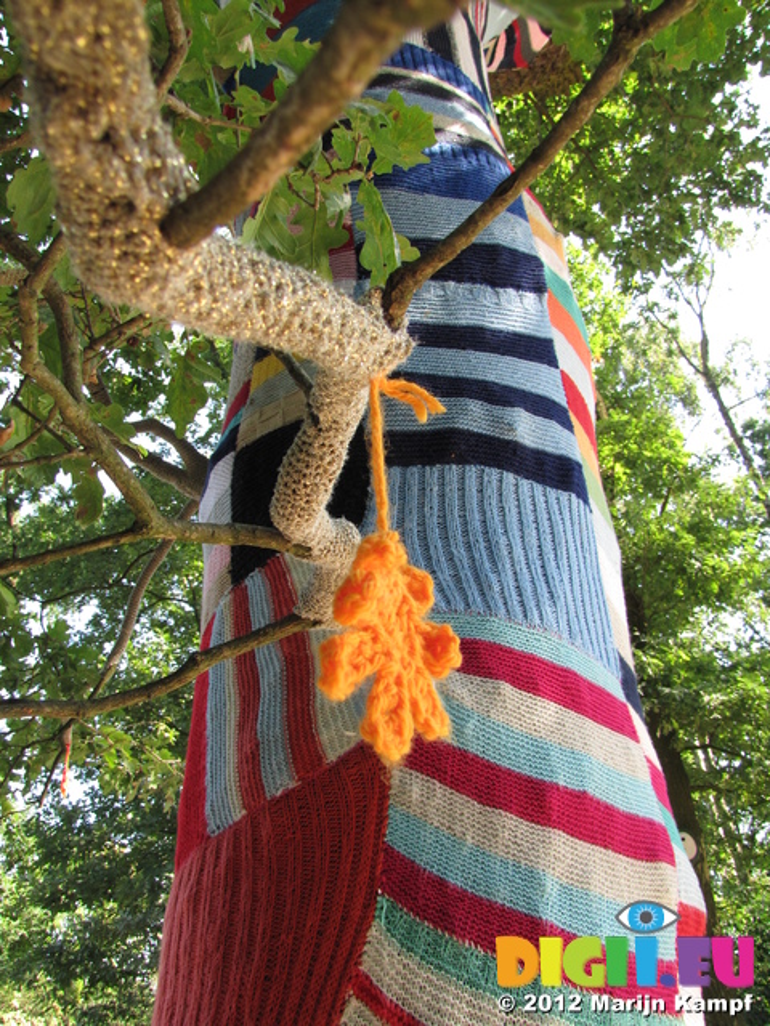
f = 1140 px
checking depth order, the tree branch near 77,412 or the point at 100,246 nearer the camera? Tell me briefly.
Closer: the point at 100,246
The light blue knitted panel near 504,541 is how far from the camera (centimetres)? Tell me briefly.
Maybe 105.9 cm.
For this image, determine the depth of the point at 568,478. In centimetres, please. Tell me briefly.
115.8 cm from the camera.
